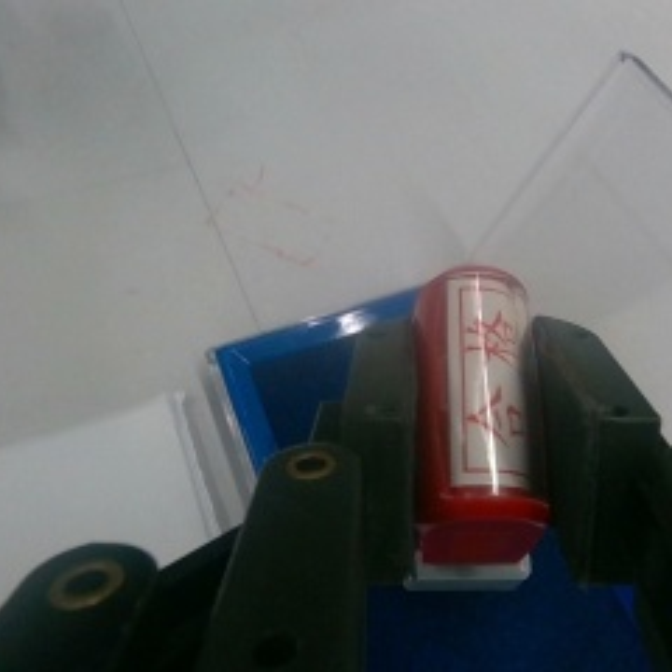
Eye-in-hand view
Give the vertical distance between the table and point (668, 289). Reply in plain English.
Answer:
It's 2.5 cm up.
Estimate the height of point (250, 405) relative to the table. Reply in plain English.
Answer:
Its height is 1.6 cm.
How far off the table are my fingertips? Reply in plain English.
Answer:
The drop is 7.9 cm.
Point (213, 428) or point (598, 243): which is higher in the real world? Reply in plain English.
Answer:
Point (598, 243) is higher.
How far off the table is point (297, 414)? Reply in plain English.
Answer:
Its height is 1.6 cm.
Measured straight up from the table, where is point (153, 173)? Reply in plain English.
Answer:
Its height is 0.0 cm.
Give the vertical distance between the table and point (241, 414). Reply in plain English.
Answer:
Its height is 1.6 cm.
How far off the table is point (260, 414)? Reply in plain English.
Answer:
It's 1.6 cm up.
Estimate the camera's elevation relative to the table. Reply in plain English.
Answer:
It's 17.6 cm up.
